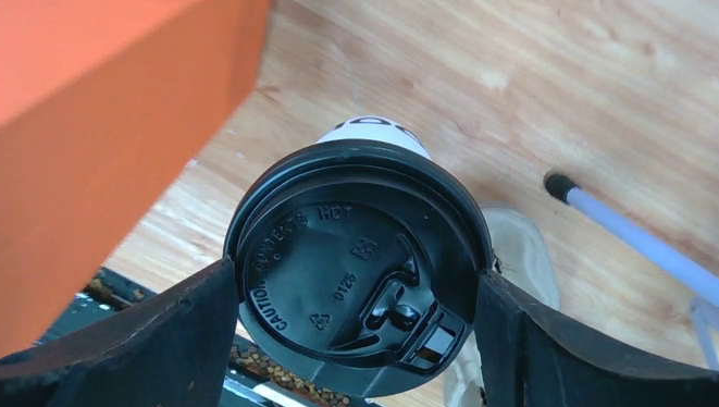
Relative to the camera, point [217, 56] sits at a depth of 28 cm.
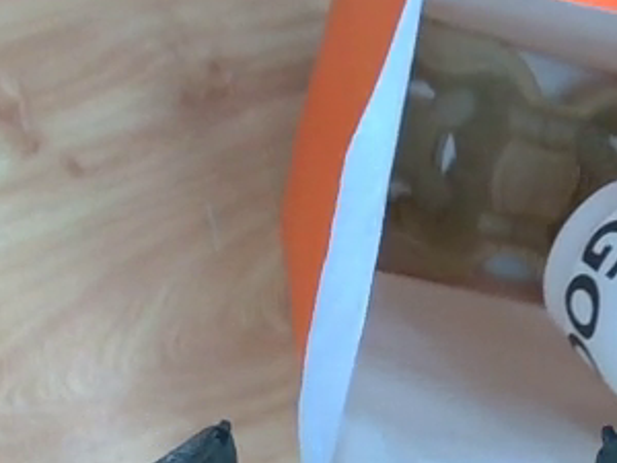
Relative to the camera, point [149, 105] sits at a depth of 43 cm.
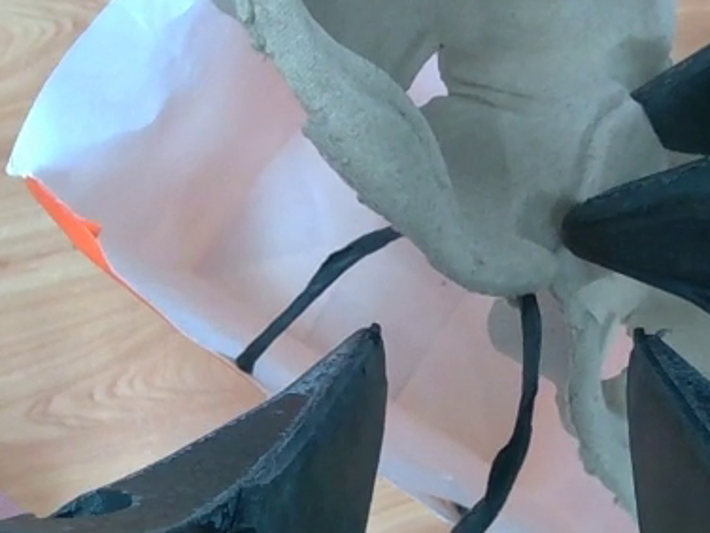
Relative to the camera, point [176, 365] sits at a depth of 48 cm.
